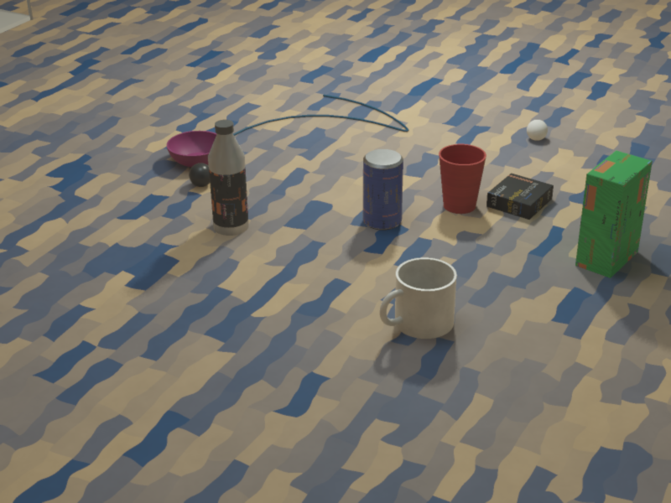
The spot at pixel (241, 184) is farther from the camera than the mug seen at (423, 304) by 24 cm.
The real-world distance between the ball seen at (537, 130) and the mug seen at (423, 304) is approximately 68 cm.
From where the picture was taken, the ball seen at (537, 130) is about 209 cm away.
The real-world distance between the bowl seen at (191, 147) and the spot at pixel (580, 191) is approximately 73 cm.
